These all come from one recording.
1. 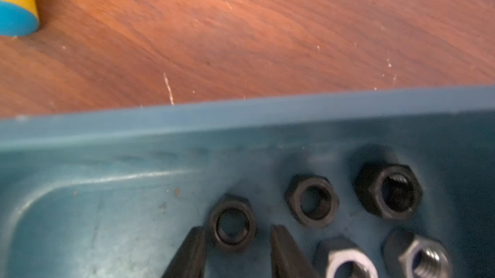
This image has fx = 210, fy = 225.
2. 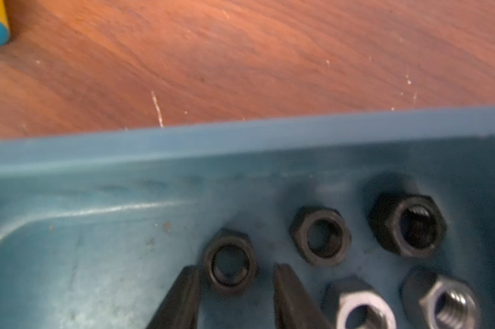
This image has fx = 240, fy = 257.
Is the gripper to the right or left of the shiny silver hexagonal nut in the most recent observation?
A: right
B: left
B
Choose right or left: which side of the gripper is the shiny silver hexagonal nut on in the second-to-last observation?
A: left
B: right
B
